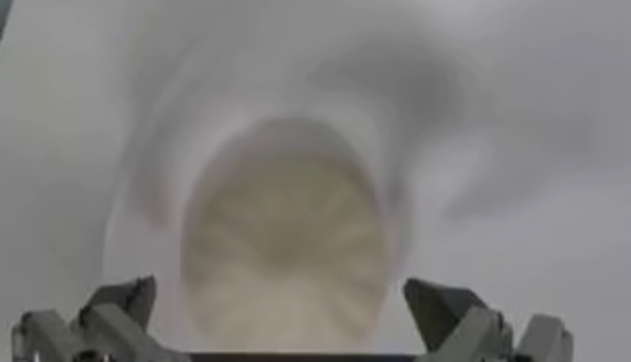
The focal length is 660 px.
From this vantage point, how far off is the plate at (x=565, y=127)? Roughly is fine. Close to 28 centimetres.
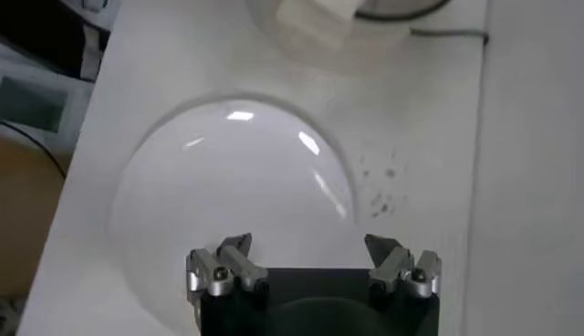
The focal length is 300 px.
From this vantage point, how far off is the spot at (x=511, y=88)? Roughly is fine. Close to 47 centimetres.
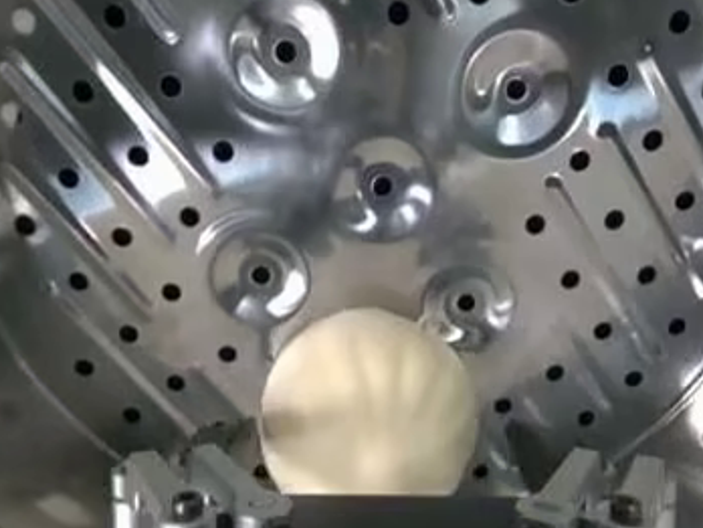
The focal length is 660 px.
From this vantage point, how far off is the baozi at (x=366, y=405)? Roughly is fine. Close to 22 centimetres.
